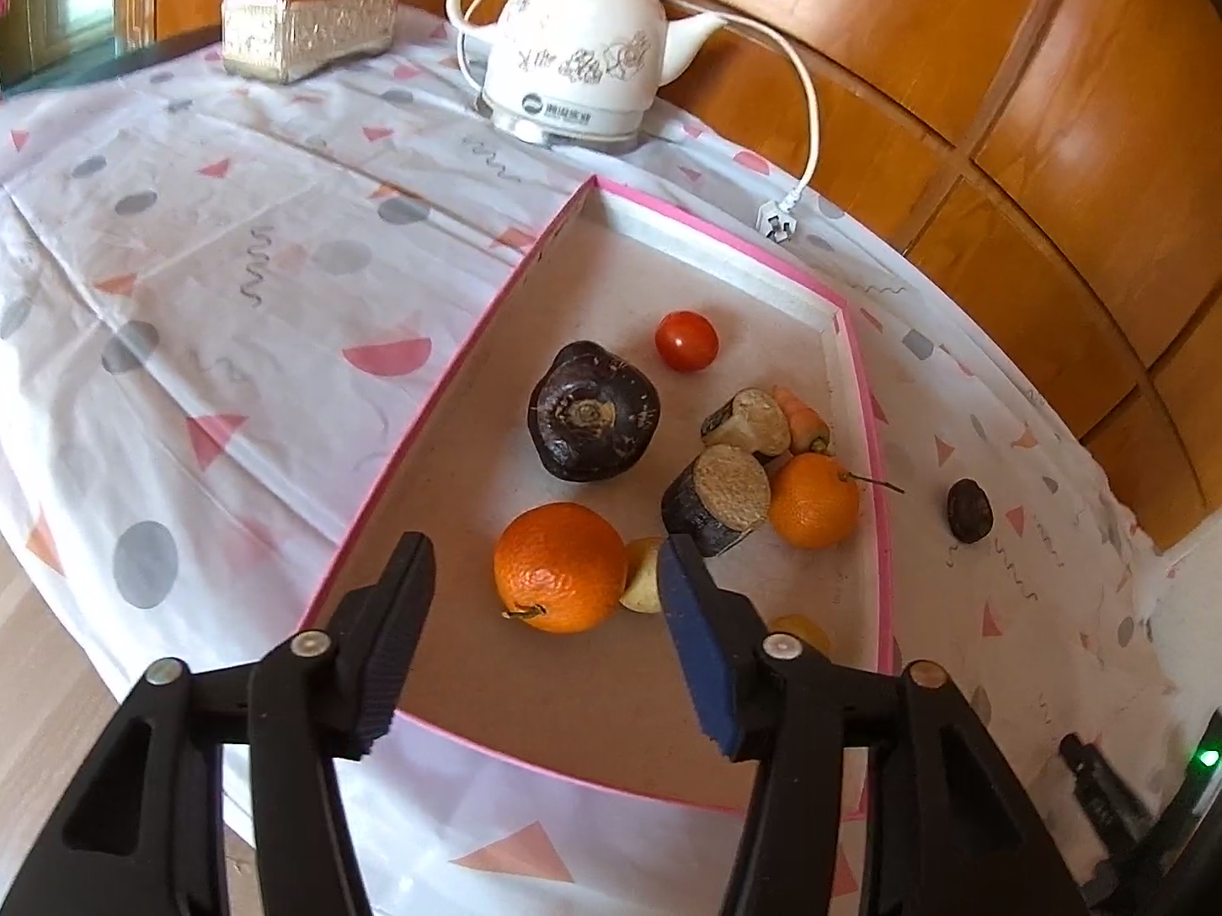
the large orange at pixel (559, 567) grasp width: 3.9 centimetres
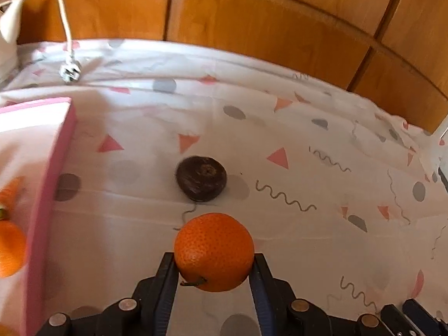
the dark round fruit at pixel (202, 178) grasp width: 4.3 centimetres
